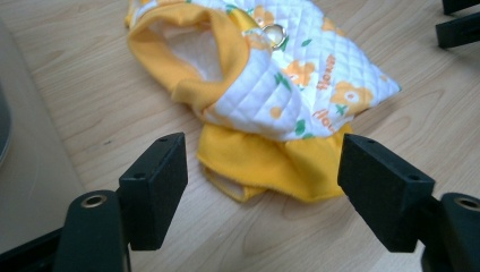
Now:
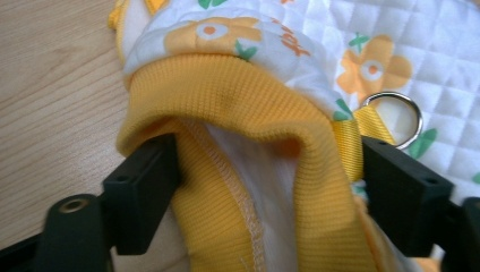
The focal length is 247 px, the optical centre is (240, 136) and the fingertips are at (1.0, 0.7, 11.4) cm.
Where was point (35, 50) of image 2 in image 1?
[84, 38]
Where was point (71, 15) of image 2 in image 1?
[103, 23]
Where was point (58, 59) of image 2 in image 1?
[97, 40]
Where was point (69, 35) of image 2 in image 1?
[102, 31]
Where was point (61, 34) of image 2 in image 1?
[98, 31]
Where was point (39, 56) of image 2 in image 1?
[86, 40]
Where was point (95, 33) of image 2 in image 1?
[116, 29]
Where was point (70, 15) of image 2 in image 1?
[102, 23]
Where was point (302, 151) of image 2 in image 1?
[212, 17]
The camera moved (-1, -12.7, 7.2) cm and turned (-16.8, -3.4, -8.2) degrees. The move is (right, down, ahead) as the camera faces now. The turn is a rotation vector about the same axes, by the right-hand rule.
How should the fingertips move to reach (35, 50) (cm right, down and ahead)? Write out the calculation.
Match in image 1: (84, 38)
Lens distortion: small
Without the rotation = (84, 38) rotated by (16.8, 3.4, 8.2) degrees = (99, -80)
Parallax in y = -80 - 50 = -130 px
Pixels from centre = -80 - 136 = -216 px
Depth = (focal length * move down - pixels from centre * move ahead) / parallax = (247 * (-12.7) - (-216) * 7.2) / (-130) = (-3136.9 - (-1555.2)) / (-130) = -1581.7 / (-130) = 12.2 cm
Right of the camera = (x - centre x) * depth / focal length = (35 - 240) * 12.2 / 247 = -10.1 cm
Down from the camera = (y - centre y) * depth / focal length = (50 - 136) * 12.2 / 247 = -4.2 cm
Offset = (right, down, depth) - fingertips = (-10.1, -4.2, 12.2) - (1.0, 0.7, 11.4) = (-11.1, -4.9, 0.8) cm
Between the fingers? no
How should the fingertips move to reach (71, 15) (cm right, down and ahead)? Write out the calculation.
Match in image 1: (103, 23)
Lens distortion: small
Without the rotation = (103, 23) rotated by (16.8, 3.4, 8.2) degrees = (120, -98)
Parallax in y = -98 - 15 = -113 px
Pixels from centre = -98 - 136 = -234 px
Depth = (focal length * move down - pixels from centre * move ahead) / parallax = (247 * (-12.7) - (-234) * 7.2) / (-113) = (-3136.9 - (-1684.8)) / (-113) = -1452.1 / (-113) = 12.9 cm
Right of the camera = (x - centre x) * depth / focal length = (71 - 240) * 12.9 / 247 = -8.8 cm
Down from the camera = (y - centre y) * depth / focal length = (15 - 136) * 12.9 / 247 = -6.3 cm
Offset = (right, down, depth) - fingertips = (-8.8, -6.3, 12.9) - (1.0, 0.7, 11.4) = (-9.8, -7.0, 1.5) cm
Between the fingers? no
